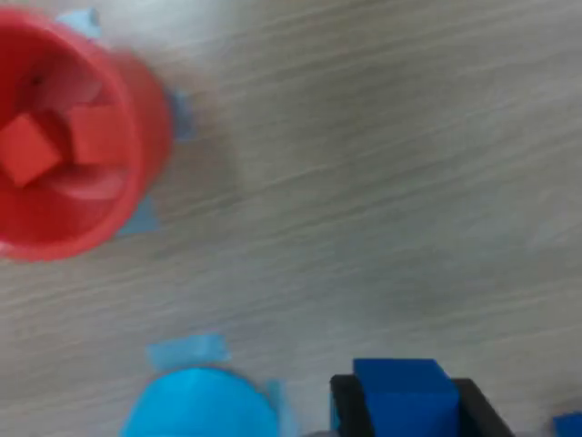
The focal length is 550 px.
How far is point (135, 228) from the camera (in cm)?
29.2
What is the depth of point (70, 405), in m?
0.326
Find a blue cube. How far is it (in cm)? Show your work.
Position in the image: (413, 401)
Edge pixels: (366, 397), (458, 397)
Apparent span = 458 - 366 = 92 px
True span ~ 2.3 cm
Distance from the camera = focal length * true span / apparent span = 550 * 2.3 / 92 = 13.8 cm
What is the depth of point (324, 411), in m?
0.318
